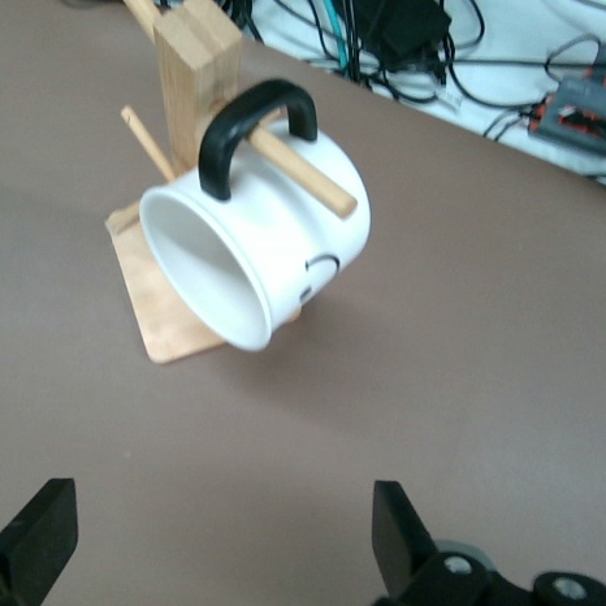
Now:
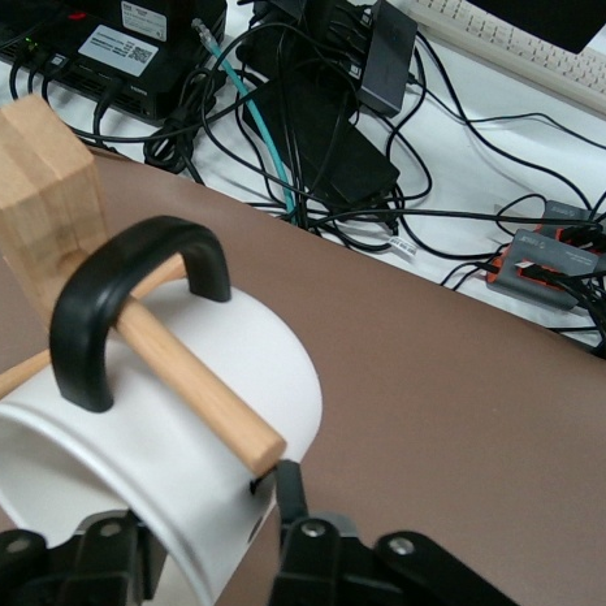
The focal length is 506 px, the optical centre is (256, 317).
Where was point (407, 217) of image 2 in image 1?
[456, 67]
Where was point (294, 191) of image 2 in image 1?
[348, 45]
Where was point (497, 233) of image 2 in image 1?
[545, 80]
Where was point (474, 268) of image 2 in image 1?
[517, 118]
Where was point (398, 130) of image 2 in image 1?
out of view
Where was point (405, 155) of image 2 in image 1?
[460, 1]
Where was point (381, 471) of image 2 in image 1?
[417, 296]
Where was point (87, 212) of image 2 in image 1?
[232, 70]
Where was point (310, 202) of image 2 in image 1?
[362, 56]
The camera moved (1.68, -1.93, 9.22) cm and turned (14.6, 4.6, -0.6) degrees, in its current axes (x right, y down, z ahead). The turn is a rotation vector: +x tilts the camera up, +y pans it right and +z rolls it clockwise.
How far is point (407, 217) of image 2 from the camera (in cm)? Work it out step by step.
Same point in image 1: (456, 67)
Lens distortion: small
With the camera's turn undone = (456, 67) rotated by (-14.6, -4.6, 0.6) degrees = (398, 218)
Parallax in x = 398 - 407 = -9 px, too small to triangulate
Depth ≈ 57.4 cm
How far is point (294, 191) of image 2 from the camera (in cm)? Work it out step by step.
Same point in image 1: (348, 45)
Lens distortion: small
With the camera's turn undone = (348, 45) rotated by (-14.6, -4.6, 0.6) degrees = (302, 197)
Parallax in x = 302 - 294 = 8 px, too small to triangulate
Depth ≈ 52.4 cm
